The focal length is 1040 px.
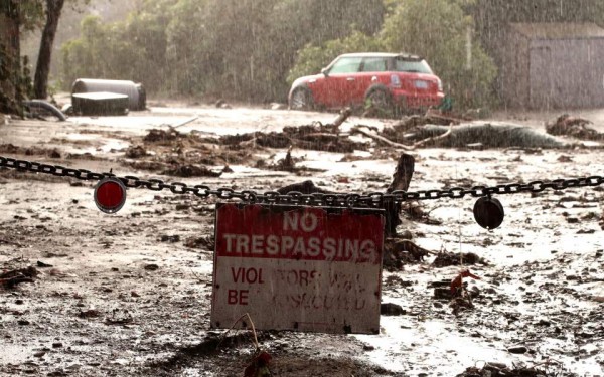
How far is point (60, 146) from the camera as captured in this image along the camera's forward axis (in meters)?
15.3

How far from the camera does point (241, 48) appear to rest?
42188 mm

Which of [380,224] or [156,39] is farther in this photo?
[156,39]

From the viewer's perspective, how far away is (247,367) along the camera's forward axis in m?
4.25

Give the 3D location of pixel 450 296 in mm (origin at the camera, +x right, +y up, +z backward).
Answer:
(887, -644, -6188)

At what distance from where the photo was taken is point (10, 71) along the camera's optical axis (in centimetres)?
2225

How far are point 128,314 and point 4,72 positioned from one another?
1736 cm

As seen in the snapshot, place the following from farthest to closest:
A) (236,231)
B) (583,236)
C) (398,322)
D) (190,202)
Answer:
(190,202) > (583,236) > (398,322) > (236,231)

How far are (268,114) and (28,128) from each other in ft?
32.8

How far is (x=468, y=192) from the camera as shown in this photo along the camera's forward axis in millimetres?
4789

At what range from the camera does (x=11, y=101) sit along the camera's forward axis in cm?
2192

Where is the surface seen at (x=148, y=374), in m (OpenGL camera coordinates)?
(-0.66, -0.80, -4.47)

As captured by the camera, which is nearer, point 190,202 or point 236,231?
point 236,231

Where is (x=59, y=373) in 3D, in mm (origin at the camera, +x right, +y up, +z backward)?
(-1025, -784, -4383)

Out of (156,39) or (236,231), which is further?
(156,39)

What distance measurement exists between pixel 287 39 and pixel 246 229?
36624 millimetres

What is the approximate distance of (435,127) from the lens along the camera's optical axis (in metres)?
19.5

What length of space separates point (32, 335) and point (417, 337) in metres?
1.89

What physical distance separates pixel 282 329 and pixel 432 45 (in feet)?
99.5

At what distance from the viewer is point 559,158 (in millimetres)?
15727

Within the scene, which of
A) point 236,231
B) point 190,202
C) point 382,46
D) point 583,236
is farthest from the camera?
point 382,46

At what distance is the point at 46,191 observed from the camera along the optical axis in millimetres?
10289

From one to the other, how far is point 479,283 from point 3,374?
3.33 meters
